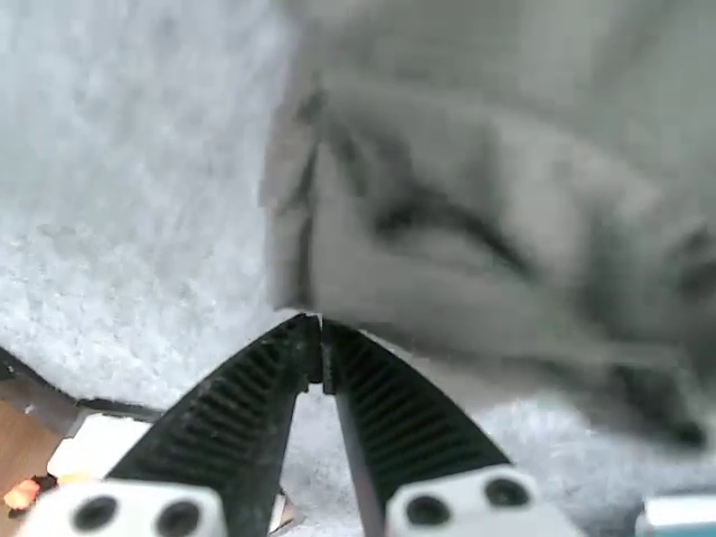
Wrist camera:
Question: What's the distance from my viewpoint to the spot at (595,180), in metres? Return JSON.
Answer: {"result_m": 0.104}

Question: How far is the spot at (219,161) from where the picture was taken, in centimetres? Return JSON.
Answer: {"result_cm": 12.3}

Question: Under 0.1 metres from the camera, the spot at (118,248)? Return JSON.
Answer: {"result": false}

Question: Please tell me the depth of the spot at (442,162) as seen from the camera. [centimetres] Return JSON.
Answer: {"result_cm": 10.7}

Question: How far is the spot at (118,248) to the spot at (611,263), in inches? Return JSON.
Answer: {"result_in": 5.2}

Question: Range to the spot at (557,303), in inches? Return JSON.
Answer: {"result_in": 4.9}

